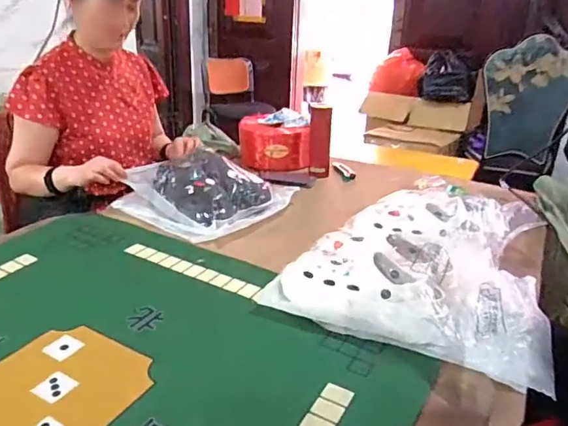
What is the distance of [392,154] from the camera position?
2146 mm

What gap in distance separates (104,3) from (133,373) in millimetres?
928

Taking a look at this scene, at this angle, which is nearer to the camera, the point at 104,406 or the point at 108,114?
the point at 104,406

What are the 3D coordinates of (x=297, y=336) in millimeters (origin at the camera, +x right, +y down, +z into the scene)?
(21, 194, 767)

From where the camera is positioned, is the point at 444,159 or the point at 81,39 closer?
the point at 81,39

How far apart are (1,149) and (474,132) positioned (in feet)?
7.455

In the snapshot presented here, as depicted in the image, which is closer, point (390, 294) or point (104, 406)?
point (104, 406)

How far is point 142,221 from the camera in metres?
1.113

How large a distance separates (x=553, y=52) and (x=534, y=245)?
144.0 cm

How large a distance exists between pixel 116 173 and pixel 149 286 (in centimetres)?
37.9

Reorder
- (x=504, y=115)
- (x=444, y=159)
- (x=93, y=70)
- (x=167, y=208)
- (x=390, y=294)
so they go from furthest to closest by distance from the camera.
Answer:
(x=504, y=115)
(x=444, y=159)
(x=93, y=70)
(x=167, y=208)
(x=390, y=294)

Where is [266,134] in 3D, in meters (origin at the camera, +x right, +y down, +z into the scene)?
(-0.056, -0.248, 1.529)

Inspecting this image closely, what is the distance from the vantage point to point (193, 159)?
119.8 centimetres

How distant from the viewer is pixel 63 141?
1.255 m

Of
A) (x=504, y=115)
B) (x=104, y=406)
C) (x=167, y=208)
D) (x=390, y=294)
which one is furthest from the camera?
(x=504, y=115)

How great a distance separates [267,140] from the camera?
1535 mm

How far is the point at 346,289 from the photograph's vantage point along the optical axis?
77.9cm

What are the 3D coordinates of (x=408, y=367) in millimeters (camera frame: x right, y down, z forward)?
(181, 226, 712)

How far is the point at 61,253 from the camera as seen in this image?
0.964 metres

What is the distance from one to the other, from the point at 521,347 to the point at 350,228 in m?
0.433

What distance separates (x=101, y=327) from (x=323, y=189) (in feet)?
2.750

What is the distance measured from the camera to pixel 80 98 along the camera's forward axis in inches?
48.79

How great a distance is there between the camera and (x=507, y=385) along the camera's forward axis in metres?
0.709
